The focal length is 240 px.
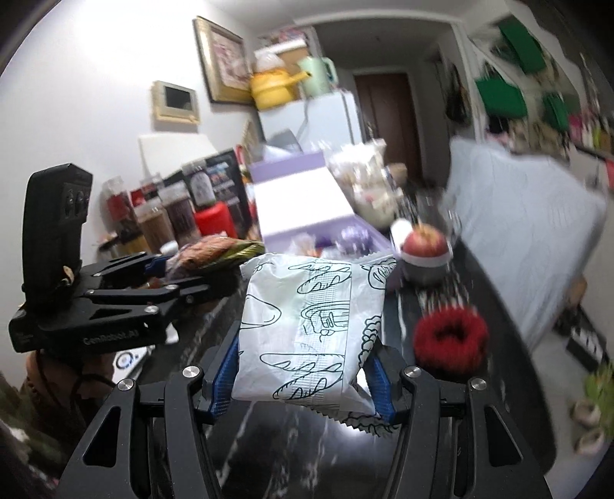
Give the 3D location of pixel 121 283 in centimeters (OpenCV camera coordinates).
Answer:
(-14.9, 1.8, 15.3)

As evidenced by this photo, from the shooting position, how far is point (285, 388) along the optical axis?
7.7 cm

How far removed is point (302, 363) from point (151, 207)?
420mm

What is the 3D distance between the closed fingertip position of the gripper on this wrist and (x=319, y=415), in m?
0.157

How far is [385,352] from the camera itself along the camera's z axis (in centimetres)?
8.6

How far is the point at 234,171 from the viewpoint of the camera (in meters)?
0.579

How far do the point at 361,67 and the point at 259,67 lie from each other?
3.014 m

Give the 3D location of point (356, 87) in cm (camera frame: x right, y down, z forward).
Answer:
(86.9, -280.8, 297.0)

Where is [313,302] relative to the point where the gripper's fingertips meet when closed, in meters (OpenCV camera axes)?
(0.004, -0.019, -0.030)

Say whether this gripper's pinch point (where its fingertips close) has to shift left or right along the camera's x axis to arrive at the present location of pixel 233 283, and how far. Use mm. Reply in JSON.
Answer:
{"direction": "left", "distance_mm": 47}

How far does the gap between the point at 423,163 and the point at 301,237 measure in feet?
12.625

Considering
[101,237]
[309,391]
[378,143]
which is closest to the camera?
[309,391]

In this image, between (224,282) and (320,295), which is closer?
(320,295)

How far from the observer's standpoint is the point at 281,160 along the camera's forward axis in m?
0.627

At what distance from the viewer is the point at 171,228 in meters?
0.418

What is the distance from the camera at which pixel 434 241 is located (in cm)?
32.1

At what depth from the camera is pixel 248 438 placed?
0.201 m

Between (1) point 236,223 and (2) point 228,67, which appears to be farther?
(2) point 228,67

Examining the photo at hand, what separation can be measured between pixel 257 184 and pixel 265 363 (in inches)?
24.93

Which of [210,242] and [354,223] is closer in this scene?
[210,242]

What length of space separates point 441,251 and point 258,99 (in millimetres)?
1167

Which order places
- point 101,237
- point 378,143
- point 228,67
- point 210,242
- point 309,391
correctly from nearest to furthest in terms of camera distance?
point 309,391 < point 210,242 < point 101,237 < point 378,143 < point 228,67

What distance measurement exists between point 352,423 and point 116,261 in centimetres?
21.4

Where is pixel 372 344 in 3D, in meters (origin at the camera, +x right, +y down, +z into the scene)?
(0.027, 0.032, 0.085)

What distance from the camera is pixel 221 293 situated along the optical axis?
0.493ft

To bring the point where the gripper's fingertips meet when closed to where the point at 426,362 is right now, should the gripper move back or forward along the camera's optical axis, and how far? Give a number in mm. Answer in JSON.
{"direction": "forward", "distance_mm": 87}

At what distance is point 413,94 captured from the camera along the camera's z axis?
274.3 cm
